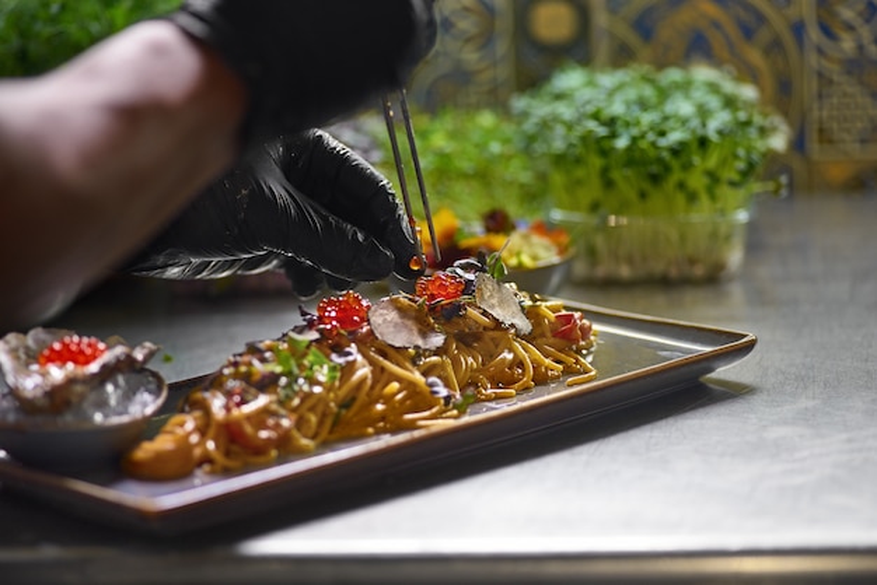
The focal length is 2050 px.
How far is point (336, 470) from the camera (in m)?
0.832
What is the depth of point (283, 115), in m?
0.788
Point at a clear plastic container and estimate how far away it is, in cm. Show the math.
Pixel: (654, 247)
Edges: (573, 245), (744, 247)
Size in pixels = sqrt((744 - 573)^2 + (247 - 245)^2) = 171 px
Physical size ≈ 11.4 cm
Distance = focal length * physical size / size in pixels = 2050 * 11.4 / 171 = 136.7 cm
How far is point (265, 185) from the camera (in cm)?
96.8
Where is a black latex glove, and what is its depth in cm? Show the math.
Pixel: (289, 220)
Edges: (123, 268), (404, 212)
Size in pixels = sqrt((404 - 123)^2 + (268 - 212)^2) = 287 px
Physical size ≈ 13.7 cm
Distance = focal length * physical size / size in pixels = 2050 * 13.7 / 287 = 97.9 cm
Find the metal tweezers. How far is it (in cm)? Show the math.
Pixel: (415, 165)
Edges: (388, 95), (436, 259)
Size in pixels = sqrt((436 - 388)^2 + (259 - 95)^2) = 171 px
Physical size ≈ 7.8 cm
Distance = focal length * physical size / size in pixels = 2050 * 7.8 / 171 = 93.5 cm
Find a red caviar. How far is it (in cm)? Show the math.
Pixel: (72, 350)
Edges: (37, 358), (105, 346)
Size in pixels = sqrt((105 - 37)^2 + (358 - 346)^2) = 69 px
Physical size ≈ 2.9 cm
Distance = focal length * physical size / size in pixels = 2050 * 2.9 / 69 = 86.2 cm
